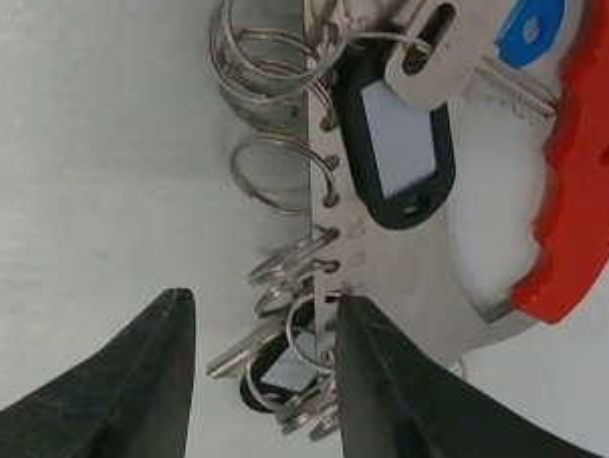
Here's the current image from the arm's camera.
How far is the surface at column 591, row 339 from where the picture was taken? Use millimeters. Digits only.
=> 246
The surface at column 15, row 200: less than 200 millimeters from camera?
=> yep
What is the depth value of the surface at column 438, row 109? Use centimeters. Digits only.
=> 16.2
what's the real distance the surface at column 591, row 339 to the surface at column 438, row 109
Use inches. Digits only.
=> 4.7
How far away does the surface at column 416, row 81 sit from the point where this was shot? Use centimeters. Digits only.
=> 15.3
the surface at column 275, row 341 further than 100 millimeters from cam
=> yep
